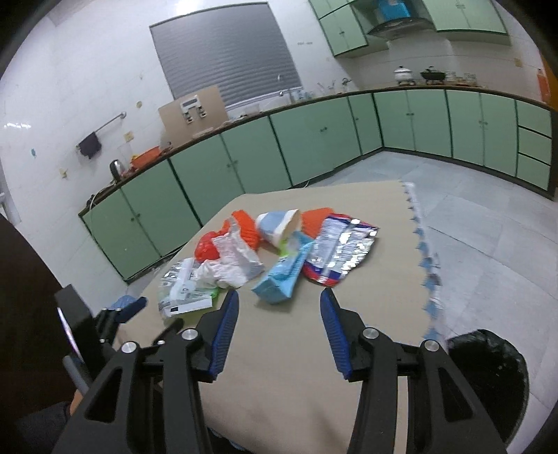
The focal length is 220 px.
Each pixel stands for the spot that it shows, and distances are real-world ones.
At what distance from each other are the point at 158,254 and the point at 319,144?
171.7 cm

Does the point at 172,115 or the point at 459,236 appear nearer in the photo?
the point at 459,236

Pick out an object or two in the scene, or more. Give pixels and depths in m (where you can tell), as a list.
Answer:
- blue carton [279, 275]: 0.283 m
- clear wrapper [184, 293]
- silver bag [342, 251]: 0.309 m
- black trash bin [488, 376]

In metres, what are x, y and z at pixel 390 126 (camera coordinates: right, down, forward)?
(1.258, -1.261, 1.954)

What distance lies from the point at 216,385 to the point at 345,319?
0.712 ft

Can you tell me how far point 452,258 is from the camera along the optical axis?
0.768 m

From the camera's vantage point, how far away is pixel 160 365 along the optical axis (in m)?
0.060

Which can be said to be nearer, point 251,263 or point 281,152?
point 251,263

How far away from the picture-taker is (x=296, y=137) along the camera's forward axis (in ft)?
5.662

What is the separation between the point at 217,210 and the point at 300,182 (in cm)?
78.7

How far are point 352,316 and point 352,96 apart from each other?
7.895 ft

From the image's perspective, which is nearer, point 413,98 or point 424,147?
point 413,98

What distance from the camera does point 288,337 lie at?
0.243m

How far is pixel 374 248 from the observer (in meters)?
0.317

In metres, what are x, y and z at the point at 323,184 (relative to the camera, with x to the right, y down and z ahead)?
(0.407, -0.493, 1.907)

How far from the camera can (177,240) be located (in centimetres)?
162.0

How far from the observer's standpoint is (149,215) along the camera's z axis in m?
1.437

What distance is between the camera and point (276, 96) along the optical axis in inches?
77.32
